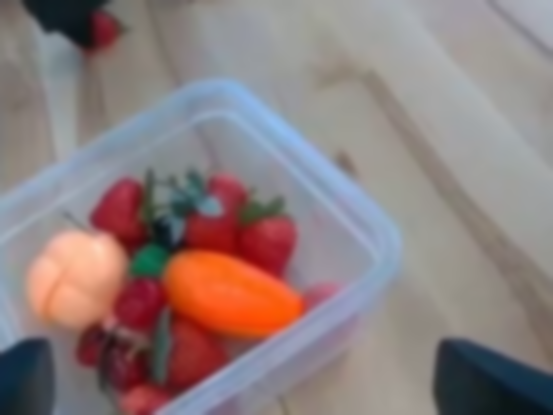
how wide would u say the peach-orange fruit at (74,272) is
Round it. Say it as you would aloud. Five centimetres
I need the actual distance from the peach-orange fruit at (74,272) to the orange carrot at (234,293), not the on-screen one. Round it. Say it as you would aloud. Eight centimetres
